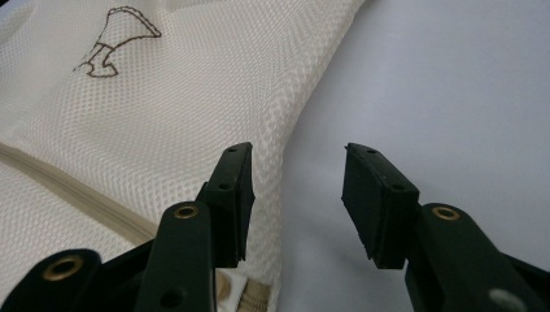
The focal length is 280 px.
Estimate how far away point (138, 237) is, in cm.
15.3
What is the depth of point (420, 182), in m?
0.131
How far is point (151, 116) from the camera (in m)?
0.205
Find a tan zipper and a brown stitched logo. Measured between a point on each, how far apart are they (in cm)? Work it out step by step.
Tan zipper: at (129, 224), depth ≈ 16.2 cm
Brown stitched logo: at (129, 27), depth ≈ 24.3 cm
Difference in the image plane ≈ 15.6 cm
Depth difference = 24.3 - 16.2 = 8.1 cm
Total distance = √(difference in the image plane² + depth difference²) = √(15.6² + 8.1²) = 17.6 cm
